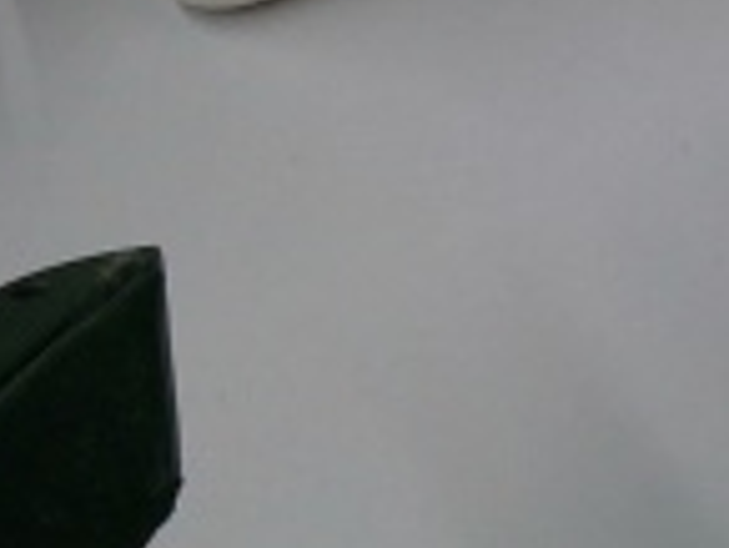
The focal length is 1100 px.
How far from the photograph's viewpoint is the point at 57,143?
33.4 centimetres

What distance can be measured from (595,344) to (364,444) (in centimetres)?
5.4

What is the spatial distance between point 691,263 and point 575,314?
0.029 metres

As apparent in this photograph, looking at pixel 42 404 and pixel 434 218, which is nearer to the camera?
pixel 42 404

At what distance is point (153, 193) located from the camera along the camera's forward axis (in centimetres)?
31.0

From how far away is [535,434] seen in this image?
22.8cm

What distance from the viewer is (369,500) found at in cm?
23.1

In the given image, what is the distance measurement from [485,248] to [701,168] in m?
0.057

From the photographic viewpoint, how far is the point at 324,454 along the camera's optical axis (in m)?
0.242

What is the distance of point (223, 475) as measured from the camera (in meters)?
0.246

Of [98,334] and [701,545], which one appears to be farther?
[701,545]

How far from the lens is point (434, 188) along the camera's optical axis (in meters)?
0.282

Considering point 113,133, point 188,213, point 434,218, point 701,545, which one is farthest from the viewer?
point 113,133

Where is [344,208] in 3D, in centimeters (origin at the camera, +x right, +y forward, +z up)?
(-0.4, 28.6, 1.7)

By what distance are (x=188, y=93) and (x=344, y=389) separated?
0.124 meters

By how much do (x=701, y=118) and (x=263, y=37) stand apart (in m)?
0.139

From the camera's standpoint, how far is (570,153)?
0.276m

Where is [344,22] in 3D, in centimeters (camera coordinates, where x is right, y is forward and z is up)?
(-0.5, 33.6, 7.6)

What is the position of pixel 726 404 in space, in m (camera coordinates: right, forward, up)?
(0.074, 0.219, -0.027)

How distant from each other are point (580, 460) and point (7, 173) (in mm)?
192

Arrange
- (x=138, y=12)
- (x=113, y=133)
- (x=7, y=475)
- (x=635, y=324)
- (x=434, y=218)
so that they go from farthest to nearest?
1. (x=138, y=12)
2. (x=113, y=133)
3. (x=434, y=218)
4. (x=635, y=324)
5. (x=7, y=475)

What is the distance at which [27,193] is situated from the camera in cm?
32.4

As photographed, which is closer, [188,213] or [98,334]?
[98,334]
